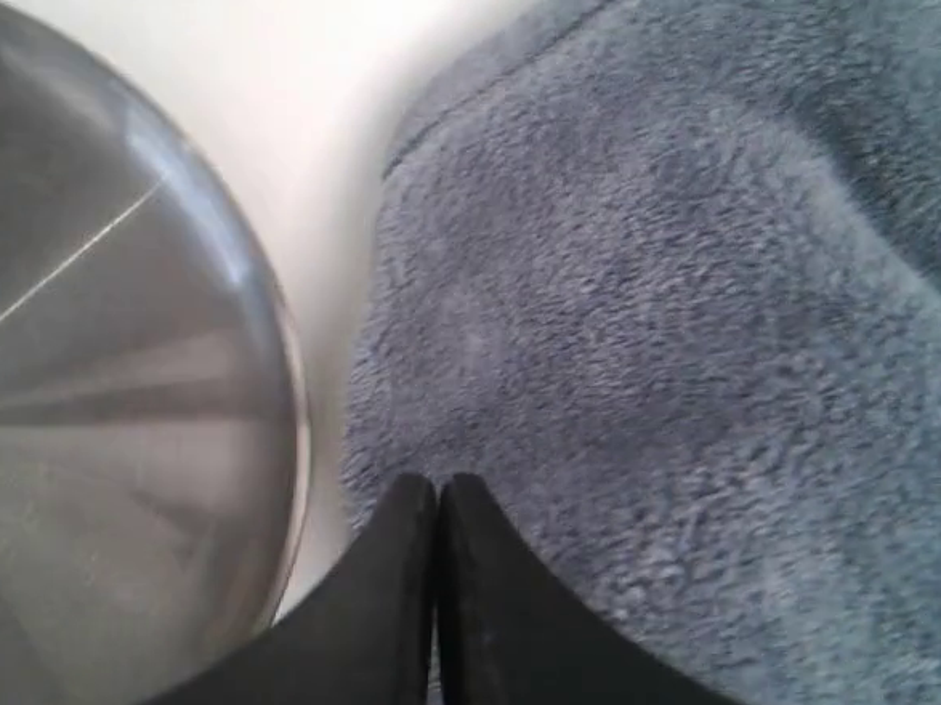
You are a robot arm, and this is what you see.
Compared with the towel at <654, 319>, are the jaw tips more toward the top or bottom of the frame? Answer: The jaw tips are closer to the bottom edge than the towel at <654, 319>.
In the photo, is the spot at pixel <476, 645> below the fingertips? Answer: Yes.
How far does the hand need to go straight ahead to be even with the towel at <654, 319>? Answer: About 6.4 cm along the axis.
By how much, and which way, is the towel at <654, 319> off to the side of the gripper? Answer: 4.9 cm right, approximately.
